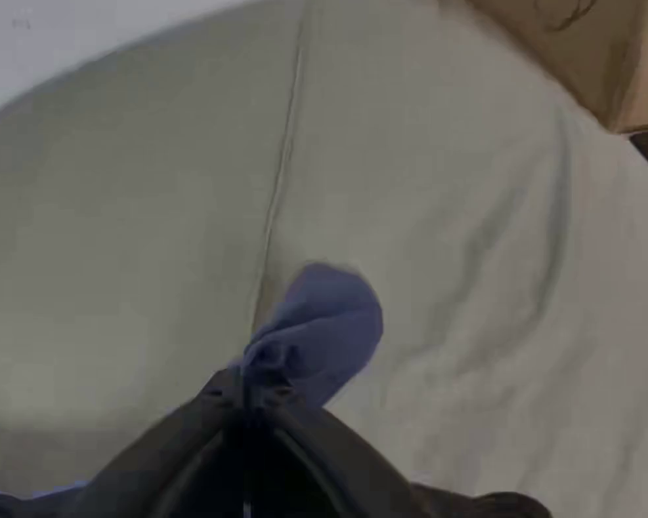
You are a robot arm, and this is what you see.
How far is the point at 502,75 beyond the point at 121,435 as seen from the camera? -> Around 164 millimetres.
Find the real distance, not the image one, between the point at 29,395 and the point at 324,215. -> Around 328 millimetres.
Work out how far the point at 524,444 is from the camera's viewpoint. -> Around 213 millimetres.
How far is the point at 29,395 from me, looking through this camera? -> Around 260 millimetres.
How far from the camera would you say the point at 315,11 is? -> Around 575 millimetres.
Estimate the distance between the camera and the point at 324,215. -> Around 328 millimetres.
